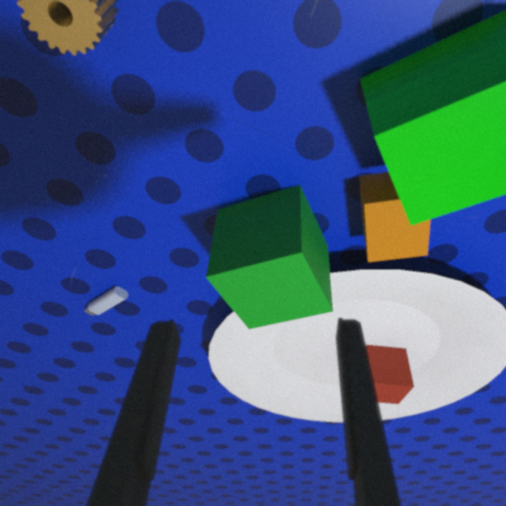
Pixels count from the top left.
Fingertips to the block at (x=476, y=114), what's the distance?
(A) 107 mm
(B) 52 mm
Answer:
(A) 107 mm
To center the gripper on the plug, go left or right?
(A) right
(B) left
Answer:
(B) left
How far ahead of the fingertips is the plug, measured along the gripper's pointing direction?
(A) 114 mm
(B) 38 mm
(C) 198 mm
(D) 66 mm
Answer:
(A) 114 mm
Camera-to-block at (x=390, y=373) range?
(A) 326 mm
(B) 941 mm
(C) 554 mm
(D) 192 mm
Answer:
(A) 326 mm
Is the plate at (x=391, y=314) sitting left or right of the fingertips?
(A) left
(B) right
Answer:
(B) right
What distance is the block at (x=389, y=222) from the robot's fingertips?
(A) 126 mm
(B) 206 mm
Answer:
(A) 126 mm
